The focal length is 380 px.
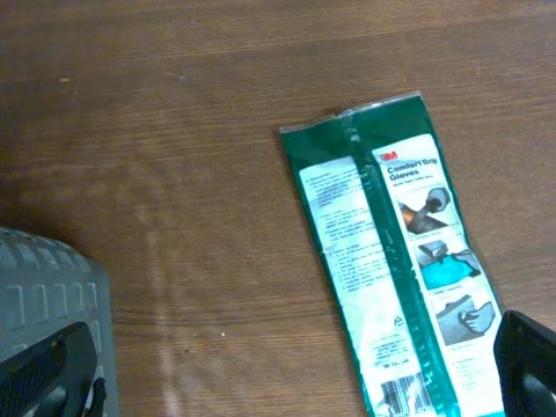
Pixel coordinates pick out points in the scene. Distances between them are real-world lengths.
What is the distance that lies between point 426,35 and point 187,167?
27.3cm

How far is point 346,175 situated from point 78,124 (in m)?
0.281

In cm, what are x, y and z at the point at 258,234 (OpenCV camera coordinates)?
(-1.8, 2.5, 35.8)

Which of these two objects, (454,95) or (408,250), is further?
(454,95)

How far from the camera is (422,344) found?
0.316 metres

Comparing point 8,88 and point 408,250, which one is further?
point 8,88

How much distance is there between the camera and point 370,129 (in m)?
0.354

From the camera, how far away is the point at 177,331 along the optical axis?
0.352m

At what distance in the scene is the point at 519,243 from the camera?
33.4 centimetres

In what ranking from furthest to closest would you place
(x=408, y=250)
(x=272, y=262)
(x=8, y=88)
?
1. (x=8, y=88)
2. (x=272, y=262)
3. (x=408, y=250)

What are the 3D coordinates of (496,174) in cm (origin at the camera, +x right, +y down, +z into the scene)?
(20.4, -3.2, 34.5)

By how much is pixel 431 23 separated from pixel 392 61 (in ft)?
0.188

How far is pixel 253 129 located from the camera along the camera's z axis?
1.226 ft

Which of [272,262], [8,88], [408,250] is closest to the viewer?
[408,250]

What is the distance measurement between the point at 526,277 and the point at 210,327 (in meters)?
0.290

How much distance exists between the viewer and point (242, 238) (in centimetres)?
35.9

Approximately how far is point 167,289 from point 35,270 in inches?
5.01

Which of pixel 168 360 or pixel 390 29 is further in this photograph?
pixel 390 29

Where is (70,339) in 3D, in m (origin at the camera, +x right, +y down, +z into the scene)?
(-0.046, 0.029, 0.083)

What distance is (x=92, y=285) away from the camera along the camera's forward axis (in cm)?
32.3

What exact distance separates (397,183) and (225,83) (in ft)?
0.649

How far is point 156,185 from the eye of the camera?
375 mm

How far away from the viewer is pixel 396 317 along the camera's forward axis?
0.322 meters
